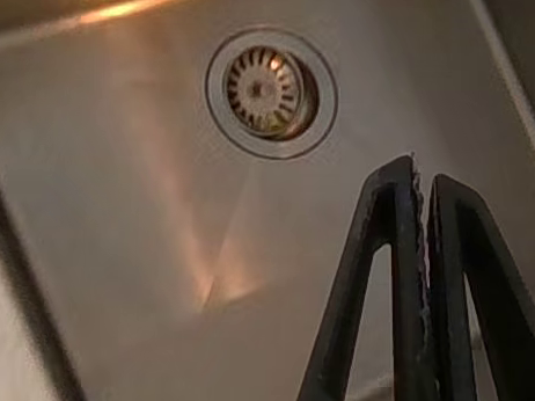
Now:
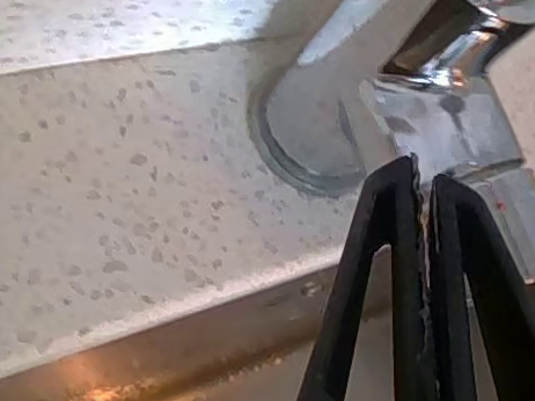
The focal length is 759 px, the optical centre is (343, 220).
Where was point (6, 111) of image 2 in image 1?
out of view
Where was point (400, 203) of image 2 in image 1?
on the gripper
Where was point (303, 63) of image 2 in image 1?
out of view
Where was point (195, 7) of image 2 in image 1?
out of view
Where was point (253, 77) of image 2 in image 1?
out of view
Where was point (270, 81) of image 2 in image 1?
out of view
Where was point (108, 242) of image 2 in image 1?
out of view
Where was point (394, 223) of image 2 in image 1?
on the gripper
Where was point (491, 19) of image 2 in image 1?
out of view
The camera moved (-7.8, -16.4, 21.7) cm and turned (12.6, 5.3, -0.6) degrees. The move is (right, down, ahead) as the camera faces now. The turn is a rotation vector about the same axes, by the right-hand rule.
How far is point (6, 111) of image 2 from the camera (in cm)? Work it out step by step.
In image 1: out of view, so can't triangulate
Depth ≈ 24.0 cm
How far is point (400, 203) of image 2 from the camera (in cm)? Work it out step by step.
In image 1: it moves with the camera, so can't triangulate
Depth ≈ 12.6 cm
